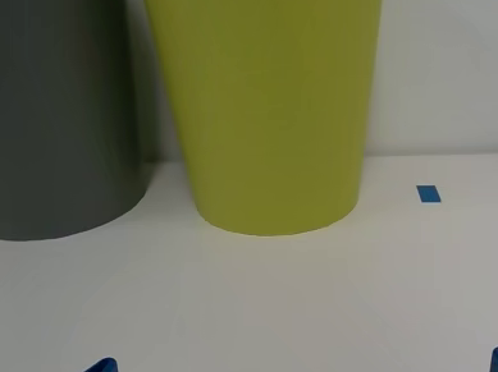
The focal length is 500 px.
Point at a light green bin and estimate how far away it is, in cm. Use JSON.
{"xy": [268, 65], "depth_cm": 34.9}
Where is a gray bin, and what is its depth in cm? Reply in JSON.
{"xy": [69, 139], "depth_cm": 40.0}
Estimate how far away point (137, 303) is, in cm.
34.8
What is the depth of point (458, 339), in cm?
31.0
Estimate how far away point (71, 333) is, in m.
0.323
